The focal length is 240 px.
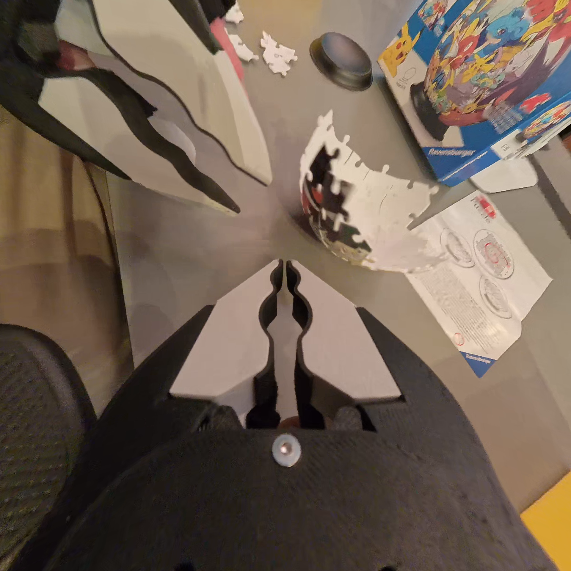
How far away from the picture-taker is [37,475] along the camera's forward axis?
0.236 feet

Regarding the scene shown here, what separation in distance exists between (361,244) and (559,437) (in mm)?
283

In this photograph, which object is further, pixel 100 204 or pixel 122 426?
pixel 100 204

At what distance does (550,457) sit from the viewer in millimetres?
217

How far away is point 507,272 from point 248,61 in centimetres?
37.8

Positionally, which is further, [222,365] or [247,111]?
[247,111]

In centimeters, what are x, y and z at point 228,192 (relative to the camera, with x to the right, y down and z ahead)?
(-4.8, -7.8, 20.1)

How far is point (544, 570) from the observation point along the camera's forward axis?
0.129 ft

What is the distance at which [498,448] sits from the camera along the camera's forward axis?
8.01 inches

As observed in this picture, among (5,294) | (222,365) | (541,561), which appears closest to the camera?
(541,561)

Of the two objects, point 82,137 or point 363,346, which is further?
point 82,137

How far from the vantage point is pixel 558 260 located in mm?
329

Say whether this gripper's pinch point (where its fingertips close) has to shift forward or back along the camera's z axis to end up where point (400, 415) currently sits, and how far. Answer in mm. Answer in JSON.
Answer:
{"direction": "back", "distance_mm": 93}

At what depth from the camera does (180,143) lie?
15.5cm

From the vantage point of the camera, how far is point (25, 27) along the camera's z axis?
0.09 meters

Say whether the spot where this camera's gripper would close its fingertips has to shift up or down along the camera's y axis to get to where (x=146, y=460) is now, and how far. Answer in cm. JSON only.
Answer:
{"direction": "down", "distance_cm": 5.0}

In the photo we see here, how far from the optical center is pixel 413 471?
1.84 inches

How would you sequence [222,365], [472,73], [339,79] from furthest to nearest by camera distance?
[339,79]
[472,73]
[222,365]

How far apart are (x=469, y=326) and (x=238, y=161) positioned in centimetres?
25.8

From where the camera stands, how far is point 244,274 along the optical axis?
0.600ft

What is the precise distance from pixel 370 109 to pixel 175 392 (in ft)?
1.21

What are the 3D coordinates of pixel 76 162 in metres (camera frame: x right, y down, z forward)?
(-0.167, -0.098, 0.191)

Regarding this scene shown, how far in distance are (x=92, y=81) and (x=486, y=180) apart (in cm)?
42.8

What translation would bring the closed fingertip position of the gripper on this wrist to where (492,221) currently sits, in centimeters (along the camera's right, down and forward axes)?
(26.6, -6.7, 15.5)

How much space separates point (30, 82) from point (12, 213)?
0.292ft

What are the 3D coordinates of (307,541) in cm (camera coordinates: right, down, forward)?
(0.4, 4.1, 3.9)

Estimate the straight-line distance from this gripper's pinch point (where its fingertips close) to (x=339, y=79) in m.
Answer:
0.28
